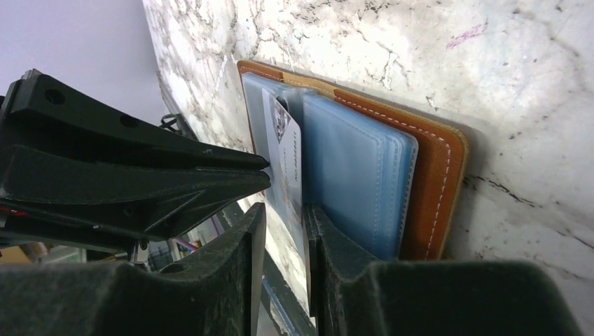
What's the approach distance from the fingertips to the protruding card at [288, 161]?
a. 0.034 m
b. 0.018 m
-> b
